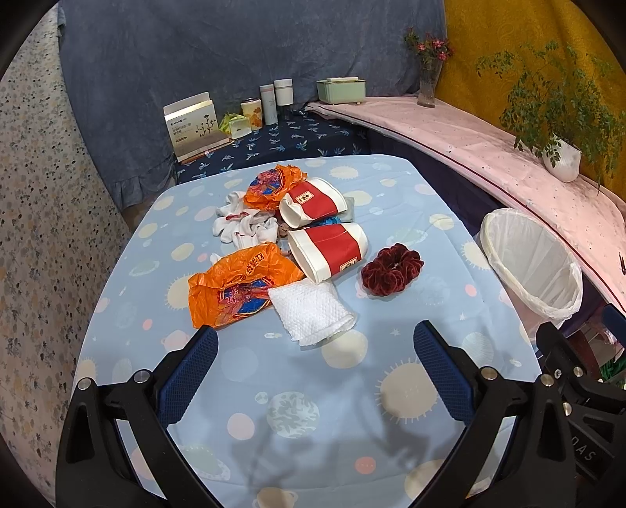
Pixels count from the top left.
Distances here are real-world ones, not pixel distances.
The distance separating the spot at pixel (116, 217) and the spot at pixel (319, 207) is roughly 31.5 inches.
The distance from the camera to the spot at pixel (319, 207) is 14.3 inches.
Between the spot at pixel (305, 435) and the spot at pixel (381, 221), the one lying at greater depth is the spot at pixel (381, 221).
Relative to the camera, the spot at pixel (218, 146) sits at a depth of 30.9 inches.
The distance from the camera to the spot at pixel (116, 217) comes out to 25.9 inches.
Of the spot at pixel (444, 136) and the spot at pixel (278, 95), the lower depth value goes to the spot at pixel (444, 136).
